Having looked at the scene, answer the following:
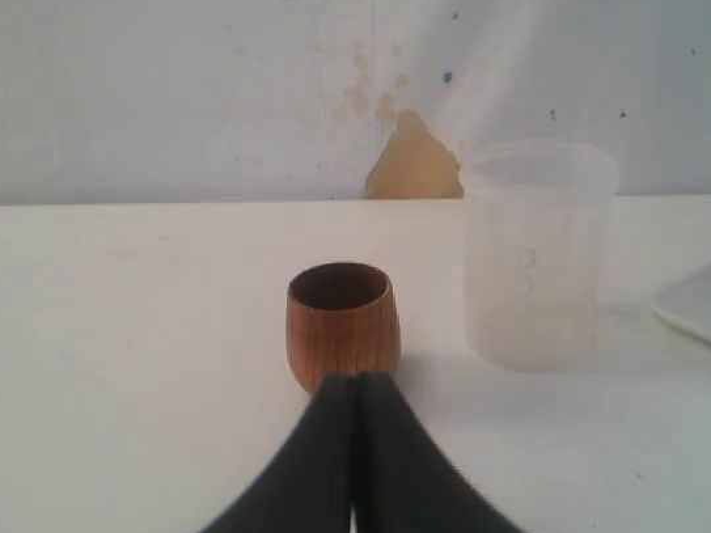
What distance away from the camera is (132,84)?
72.7cm

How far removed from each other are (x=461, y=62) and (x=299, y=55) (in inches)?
7.01

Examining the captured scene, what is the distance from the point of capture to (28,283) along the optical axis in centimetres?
59.3

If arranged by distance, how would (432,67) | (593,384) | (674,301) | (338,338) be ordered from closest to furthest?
(338,338) < (593,384) < (674,301) < (432,67)

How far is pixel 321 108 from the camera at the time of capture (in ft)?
2.400

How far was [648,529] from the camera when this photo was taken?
334mm

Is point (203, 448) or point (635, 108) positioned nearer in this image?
point (203, 448)

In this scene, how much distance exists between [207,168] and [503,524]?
745mm

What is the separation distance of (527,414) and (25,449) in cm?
31.0

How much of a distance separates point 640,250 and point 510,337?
0.788 feet

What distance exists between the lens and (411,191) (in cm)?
77.6

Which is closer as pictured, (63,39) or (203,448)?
(203,448)

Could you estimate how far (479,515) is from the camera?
7.5 centimetres

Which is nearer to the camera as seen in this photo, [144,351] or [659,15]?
[144,351]

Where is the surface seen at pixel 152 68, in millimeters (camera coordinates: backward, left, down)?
(-716, 229, -223)

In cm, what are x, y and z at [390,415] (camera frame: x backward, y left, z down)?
(-9.9, -0.5, 2.2)

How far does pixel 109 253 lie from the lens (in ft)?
2.110

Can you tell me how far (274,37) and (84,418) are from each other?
0.450m

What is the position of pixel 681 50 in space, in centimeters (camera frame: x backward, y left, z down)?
(-67.2, -33.8, -22.5)

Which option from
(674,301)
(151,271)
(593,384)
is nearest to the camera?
(593,384)

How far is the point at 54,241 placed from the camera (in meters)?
0.674

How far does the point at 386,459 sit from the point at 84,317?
0.506 m

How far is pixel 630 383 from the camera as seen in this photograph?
435mm
